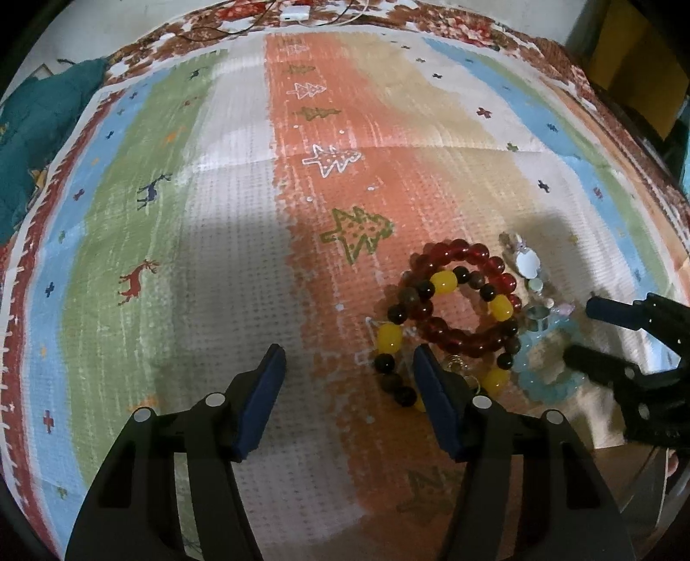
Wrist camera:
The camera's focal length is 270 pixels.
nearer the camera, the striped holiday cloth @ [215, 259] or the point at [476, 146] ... The striped holiday cloth @ [215, 259].
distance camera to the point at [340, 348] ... 4.9 in.
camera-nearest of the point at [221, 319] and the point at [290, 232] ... The point at [221, 319].
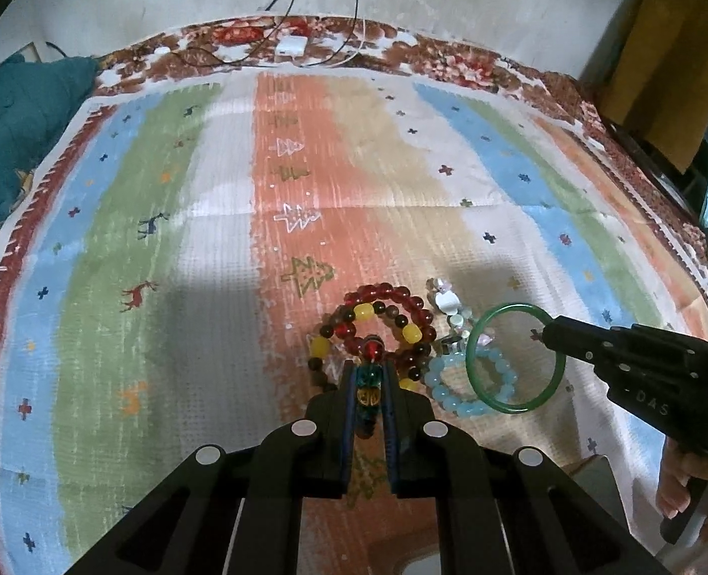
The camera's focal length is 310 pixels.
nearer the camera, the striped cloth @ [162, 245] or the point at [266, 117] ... The striped cloth @ [162, 245].
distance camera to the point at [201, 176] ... 11.4 in.
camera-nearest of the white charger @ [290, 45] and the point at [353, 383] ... The point at [353, 383].
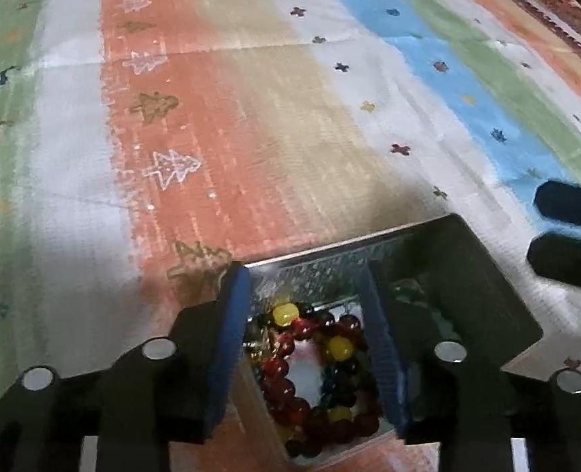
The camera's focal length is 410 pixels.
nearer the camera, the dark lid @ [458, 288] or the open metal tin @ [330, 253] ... The open metal tin.
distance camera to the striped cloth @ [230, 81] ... 13.7 in.
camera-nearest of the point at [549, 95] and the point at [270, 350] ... The point at [270, 350].
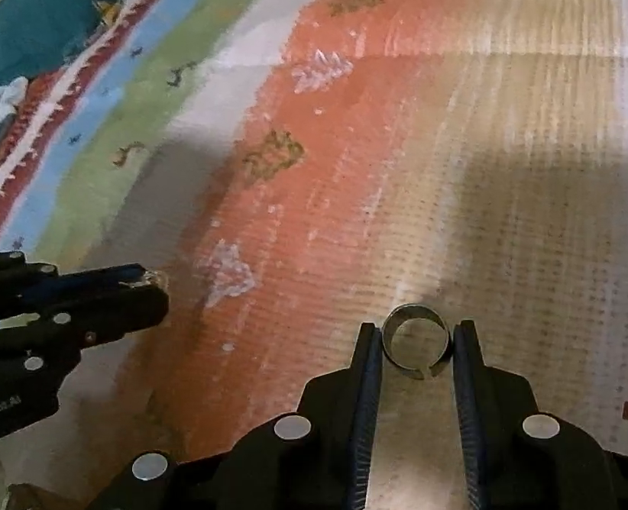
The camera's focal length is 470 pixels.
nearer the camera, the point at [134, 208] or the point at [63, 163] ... The point at [134, 208].
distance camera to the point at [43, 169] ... 16.3 in.
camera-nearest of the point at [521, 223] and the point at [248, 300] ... The point at [521, 223].
